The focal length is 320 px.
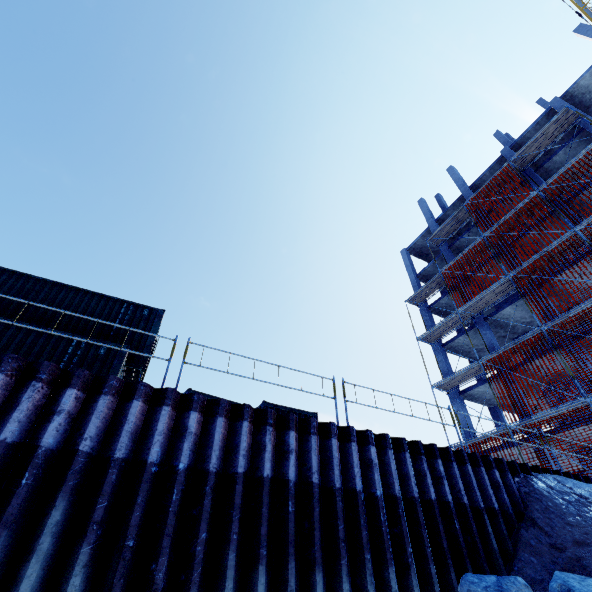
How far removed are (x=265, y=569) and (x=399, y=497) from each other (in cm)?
319

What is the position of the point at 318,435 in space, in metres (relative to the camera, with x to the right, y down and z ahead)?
(0.47, 2.97, 6.90)

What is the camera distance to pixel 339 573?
17.8ft

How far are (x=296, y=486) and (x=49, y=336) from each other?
784cm

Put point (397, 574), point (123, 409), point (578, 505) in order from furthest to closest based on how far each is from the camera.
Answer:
point (578, 505)
point (397, 574)
point (123, 409)

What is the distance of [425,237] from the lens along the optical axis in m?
32.8

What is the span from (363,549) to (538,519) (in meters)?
4.86

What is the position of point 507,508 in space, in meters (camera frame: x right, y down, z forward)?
(5.15, 5.18, 8.06)

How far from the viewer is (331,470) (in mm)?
6462

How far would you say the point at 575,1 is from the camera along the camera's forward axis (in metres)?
37.2

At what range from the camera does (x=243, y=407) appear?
6330 mm

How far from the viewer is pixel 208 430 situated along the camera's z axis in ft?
19.2

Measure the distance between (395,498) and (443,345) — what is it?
21645mm

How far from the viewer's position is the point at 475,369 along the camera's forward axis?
2130 cm

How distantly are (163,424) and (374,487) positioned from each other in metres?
4.42

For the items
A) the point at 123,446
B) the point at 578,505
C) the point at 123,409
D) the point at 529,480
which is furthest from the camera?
the point at 529,480

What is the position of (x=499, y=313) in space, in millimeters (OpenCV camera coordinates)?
(14169, 1187, 22797)

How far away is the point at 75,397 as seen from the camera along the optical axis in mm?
5093

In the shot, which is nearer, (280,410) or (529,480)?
(529,480)

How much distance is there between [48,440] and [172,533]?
2257mm

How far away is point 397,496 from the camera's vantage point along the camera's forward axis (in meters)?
6.78

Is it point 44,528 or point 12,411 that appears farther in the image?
point 12,411

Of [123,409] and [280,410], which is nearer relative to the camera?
[123,409]
